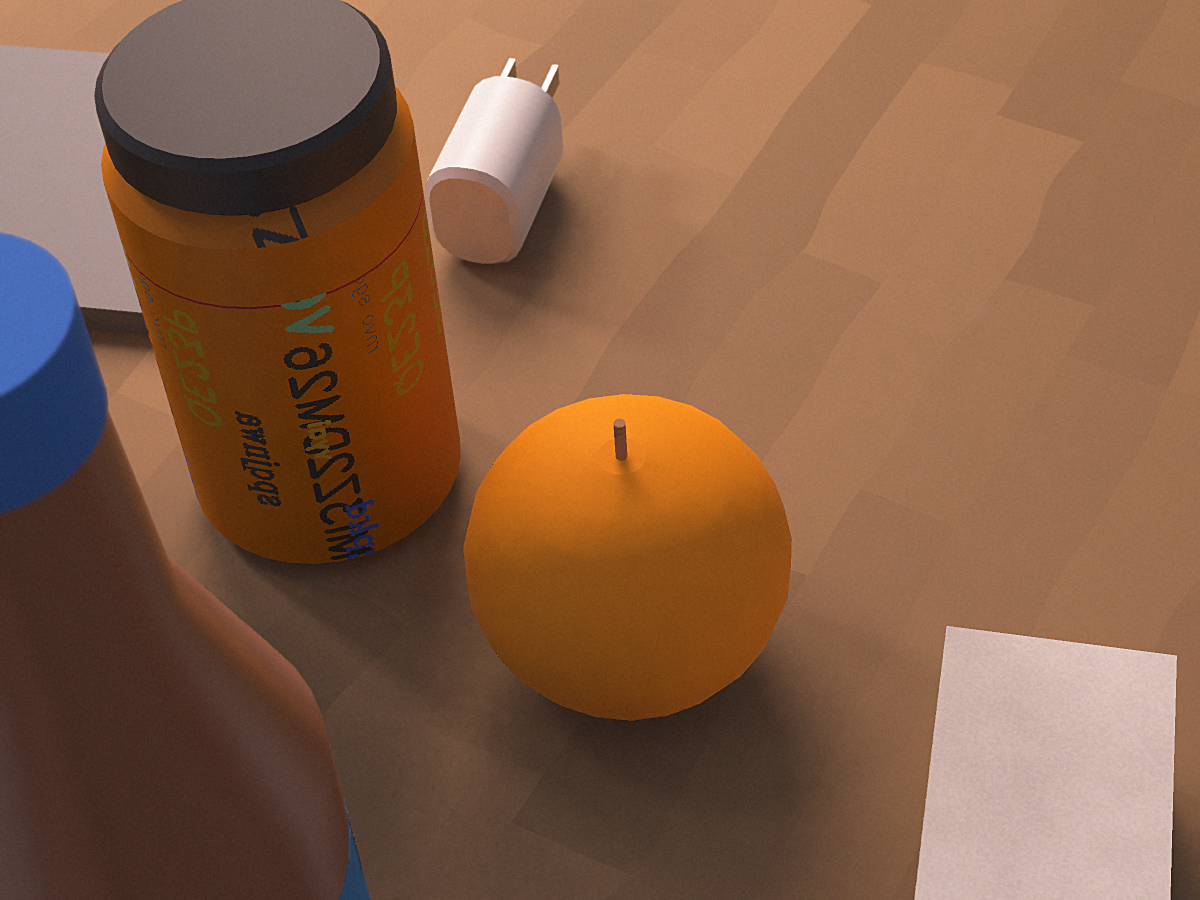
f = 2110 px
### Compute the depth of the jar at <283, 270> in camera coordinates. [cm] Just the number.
43.0

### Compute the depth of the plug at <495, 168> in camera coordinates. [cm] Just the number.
55.2

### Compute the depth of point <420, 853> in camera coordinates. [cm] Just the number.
45.3

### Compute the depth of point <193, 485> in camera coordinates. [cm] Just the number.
51.2

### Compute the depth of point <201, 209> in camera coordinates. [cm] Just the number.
42.1

